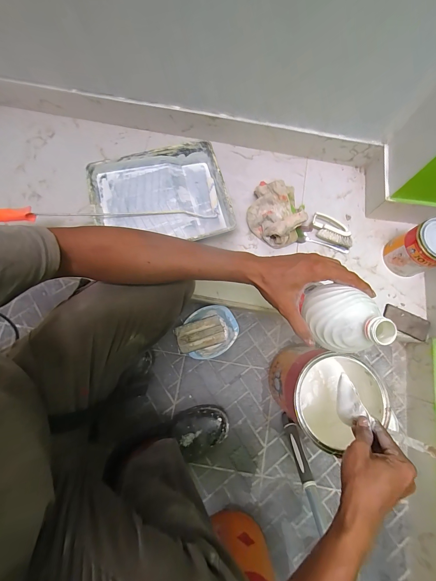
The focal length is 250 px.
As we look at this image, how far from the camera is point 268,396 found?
670 millimetres

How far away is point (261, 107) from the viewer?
0.601 metres

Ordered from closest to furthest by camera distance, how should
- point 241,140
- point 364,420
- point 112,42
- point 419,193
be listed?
point 364,420 < point 112,42 < point 419,193 < point 241,140

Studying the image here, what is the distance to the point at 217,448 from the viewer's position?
653mm

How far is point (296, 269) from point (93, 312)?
0.308m

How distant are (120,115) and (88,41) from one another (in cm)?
20.3

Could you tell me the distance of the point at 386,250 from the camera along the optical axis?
65.3 centimetres

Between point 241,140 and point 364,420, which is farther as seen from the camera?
point 241,140

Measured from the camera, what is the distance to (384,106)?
0.547 metres

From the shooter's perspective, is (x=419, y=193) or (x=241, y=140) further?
(x=241, y=140)

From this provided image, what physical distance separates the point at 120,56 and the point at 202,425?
86.3cm

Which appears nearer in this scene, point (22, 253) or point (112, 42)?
point (22, 253)

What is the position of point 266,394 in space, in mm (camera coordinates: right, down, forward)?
(133, 273, 671)

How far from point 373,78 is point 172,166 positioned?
524 millimetres

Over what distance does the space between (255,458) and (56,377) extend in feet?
1.694

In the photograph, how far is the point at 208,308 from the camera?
0.677 m

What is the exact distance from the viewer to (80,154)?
769 mm

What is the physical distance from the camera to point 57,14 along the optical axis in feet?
1.587

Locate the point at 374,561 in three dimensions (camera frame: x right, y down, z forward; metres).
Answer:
(0.373, 0.640, 0.612)

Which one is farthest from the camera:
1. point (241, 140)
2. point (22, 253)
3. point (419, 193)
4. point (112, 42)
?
point (241, 140)

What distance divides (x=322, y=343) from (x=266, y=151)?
0.639 m

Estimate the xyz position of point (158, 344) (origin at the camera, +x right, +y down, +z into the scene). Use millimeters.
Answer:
(-160, 145, 691)

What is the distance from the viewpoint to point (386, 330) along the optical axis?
0.889ft
